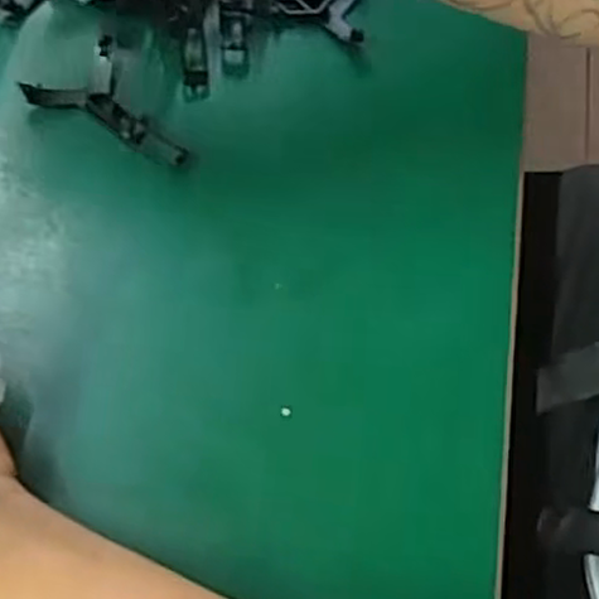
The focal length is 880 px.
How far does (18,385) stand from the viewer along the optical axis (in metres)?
0.344

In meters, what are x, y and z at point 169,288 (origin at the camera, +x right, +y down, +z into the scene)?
(-0.055, -0.005, 0.376)

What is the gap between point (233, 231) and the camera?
393 mm

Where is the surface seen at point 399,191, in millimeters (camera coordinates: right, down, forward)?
(47, -52, 417)

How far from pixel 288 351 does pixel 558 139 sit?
100.3cm

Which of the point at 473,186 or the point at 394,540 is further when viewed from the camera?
the point at 473,186

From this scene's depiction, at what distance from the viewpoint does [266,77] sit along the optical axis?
0.431m

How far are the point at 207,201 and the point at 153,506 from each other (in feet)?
0.445

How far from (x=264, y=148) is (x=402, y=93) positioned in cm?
7.7

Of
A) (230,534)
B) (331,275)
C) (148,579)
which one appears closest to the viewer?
(148,579)

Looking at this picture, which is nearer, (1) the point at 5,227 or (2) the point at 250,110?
(1) the point at 5,227

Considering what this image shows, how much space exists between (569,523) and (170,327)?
0.661 ft

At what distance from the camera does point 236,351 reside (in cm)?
37.0

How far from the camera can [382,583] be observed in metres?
0.343

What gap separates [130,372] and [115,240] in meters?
0.061

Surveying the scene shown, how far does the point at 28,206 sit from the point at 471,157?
0.685 ft

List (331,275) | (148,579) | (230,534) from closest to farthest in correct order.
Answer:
(148,579)
(230,534)
(331,275)

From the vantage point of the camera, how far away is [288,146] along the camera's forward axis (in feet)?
1.365

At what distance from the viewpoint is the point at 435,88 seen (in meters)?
0.438

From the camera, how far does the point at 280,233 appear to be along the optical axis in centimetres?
39.7

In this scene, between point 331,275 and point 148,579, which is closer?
point 148,579

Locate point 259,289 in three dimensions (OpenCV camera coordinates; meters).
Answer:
(-0.017, -0.005, 0.383)

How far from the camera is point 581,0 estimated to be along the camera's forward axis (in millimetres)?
368
